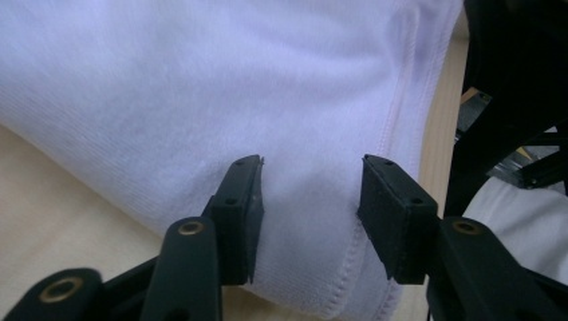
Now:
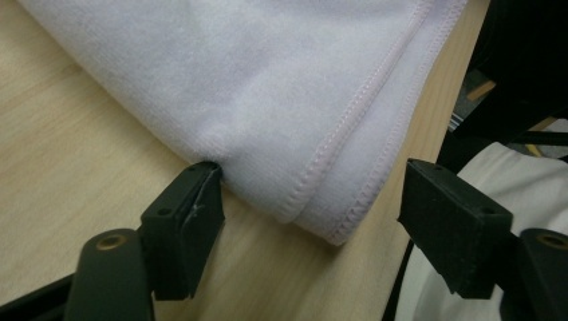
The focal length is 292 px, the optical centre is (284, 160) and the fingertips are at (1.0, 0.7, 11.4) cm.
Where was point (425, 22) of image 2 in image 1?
[411, 86]
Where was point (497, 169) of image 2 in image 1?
[498, 205]
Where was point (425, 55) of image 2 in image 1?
[416, 120]
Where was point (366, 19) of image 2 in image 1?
[359, 96]
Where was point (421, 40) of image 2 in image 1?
[410, 105]
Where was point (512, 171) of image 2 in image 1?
[512, 207]
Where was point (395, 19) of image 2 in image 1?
[385, 88]
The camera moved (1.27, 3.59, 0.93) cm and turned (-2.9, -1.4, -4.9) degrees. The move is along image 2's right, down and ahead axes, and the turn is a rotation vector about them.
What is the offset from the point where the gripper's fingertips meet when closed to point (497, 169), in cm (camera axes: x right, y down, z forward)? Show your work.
Match in image 1: (498, 205)
Lens distortion: small
With the camera's turn undone = (498, 205) rotated by (2.9, 1.4, 4.9) degrees = (503, 209)
Disparity in y = 209 − 169 = 40 px
Pixels from centre = 209 − 160 = 49 px
Depth = (focal length × move down − pixels from centre × move ahead) / disparity = (292 × 3.59 − 49 × 0.93) / 40 = (1048.28 − 45.57) / 40 = 1002.71 / 40 = 25.1 cm
Right of the camera ≈ 18.6 cm
Down from the camera ≈ 0.7 cm
Offset = (right, down, depth) − fingertips = (18.6, 0.7, 25.1) − (1.0, 0.7, 11.4) = (17.6, 0.0, 13.7) cm
Is that point where the fingertips would close? no
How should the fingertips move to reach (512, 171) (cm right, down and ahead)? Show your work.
Match in image 1: (512, 207)
Lens distortion: small
With the camera's turn undone = (512, 207) rotated by (2.9, 1.4, 4.9) degrees = (517, 212)
Disparity in y = 212 − 171 = 41 px
Pixels from centre = 212 − 160 = 52 px
Depth = (focal length × move down − pixels from centre × move ahead) / disparity = (292 × 3.59 − 52 × 0.93) / 41 = (1048.28 − 48.36) / 41 = 999.92 / 41 = 24.4 cm
Right of the camera ≈ 19.3 cm
Down from the camera ≈ 0.9 cm
Offset = (right, down, depth) − fingertips = (19.3, 0.9, 24.4) − (1.0, 0.7, 11.4) = (18.3, 0.2, 13.0) cm
Is that point where the fingertips would close? no
